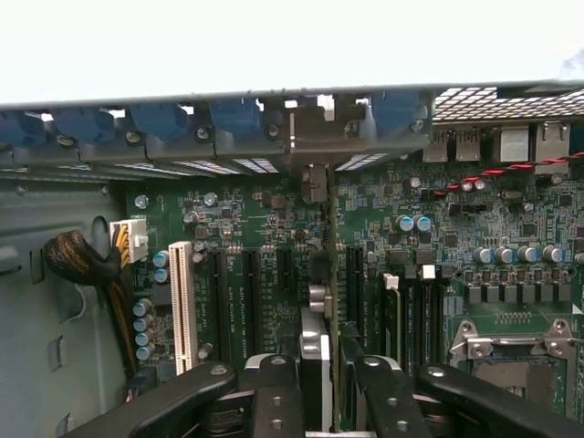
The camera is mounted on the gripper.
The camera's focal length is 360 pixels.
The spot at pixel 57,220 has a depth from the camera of 6.5 in.
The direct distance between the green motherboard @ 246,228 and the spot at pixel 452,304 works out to 5.2 in.
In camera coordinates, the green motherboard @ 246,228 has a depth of 8.5 in.
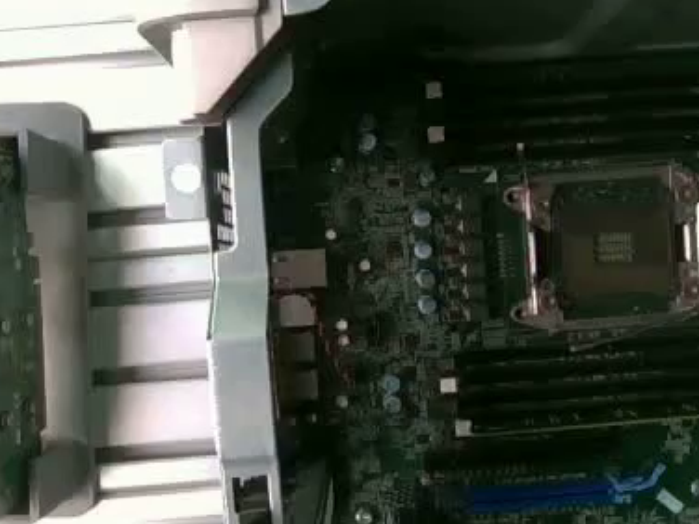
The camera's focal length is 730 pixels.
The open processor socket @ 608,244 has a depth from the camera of 13.6 in.
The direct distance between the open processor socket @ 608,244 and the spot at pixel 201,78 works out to 8.7 in.
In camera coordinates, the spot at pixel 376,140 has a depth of 13.9 in.
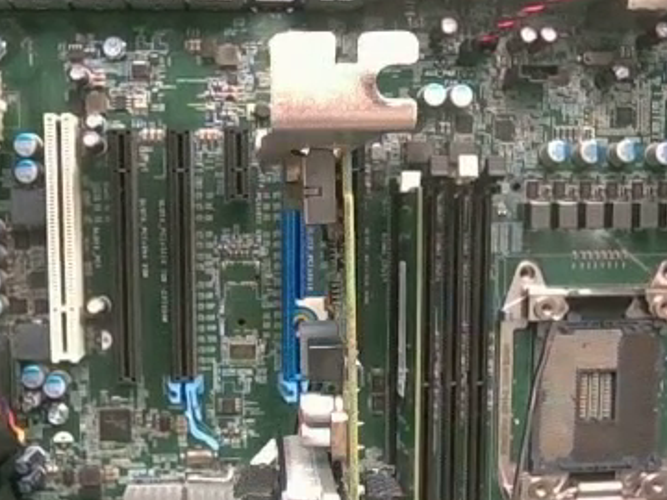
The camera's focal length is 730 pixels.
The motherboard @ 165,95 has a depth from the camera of 10.2 in.
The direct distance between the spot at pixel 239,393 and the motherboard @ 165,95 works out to 4.4 in.
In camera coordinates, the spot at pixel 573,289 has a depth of 10.9 in.
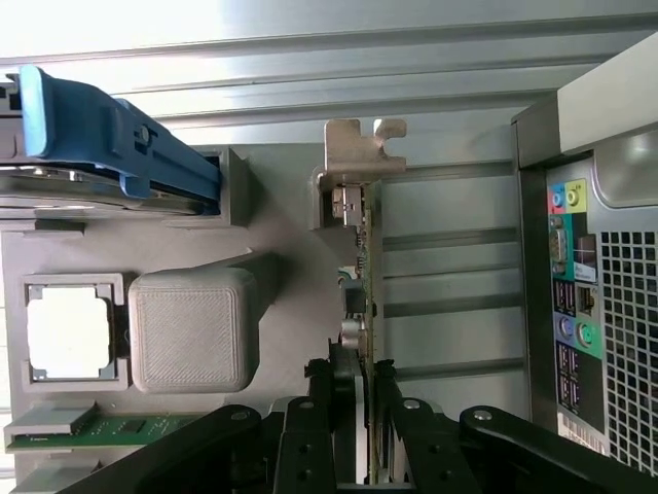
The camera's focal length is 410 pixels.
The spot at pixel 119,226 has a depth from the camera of 9.1 in.
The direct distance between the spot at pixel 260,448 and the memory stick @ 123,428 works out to 6.5 in.
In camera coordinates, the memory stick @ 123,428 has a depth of 8.7 in.
